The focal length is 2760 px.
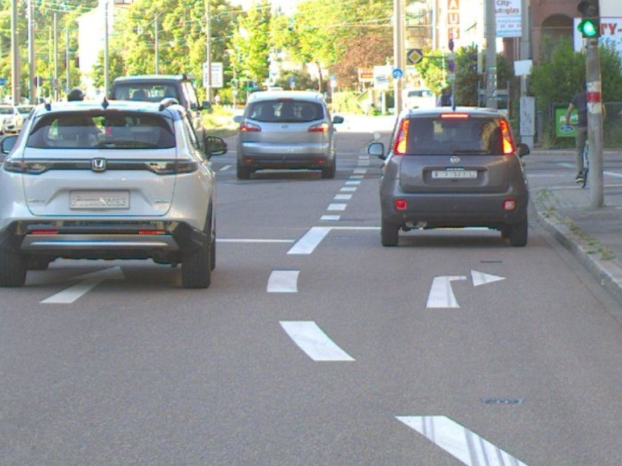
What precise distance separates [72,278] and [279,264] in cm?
310

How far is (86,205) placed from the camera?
21.6 metres

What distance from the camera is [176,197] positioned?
21.7m

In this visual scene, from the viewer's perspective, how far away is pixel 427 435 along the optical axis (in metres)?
12.6

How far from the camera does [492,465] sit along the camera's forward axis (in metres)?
11.4

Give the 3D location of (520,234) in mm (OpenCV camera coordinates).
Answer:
(2355, 22, 30965)

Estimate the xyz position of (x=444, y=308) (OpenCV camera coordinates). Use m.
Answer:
(0.97, 0.55, 20.18)

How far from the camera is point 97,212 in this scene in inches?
850

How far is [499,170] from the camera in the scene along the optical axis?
95.9 ft

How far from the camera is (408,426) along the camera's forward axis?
42.1 ft

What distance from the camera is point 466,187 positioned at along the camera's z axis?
2932 cm

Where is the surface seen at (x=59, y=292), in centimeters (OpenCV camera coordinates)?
(-192, 45, 2114)

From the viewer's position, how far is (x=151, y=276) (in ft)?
76.4
